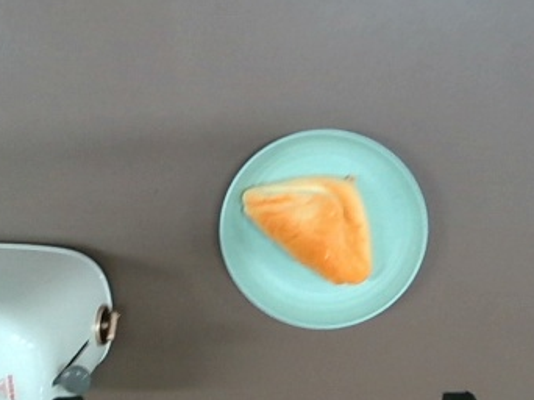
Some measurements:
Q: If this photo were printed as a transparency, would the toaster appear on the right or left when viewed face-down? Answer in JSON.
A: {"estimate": "right"}
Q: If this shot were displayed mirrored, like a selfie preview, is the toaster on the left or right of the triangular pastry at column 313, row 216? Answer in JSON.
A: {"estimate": "right"}
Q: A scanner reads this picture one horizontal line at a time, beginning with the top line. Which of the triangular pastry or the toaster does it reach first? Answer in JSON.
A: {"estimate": "the triangular pastry"}
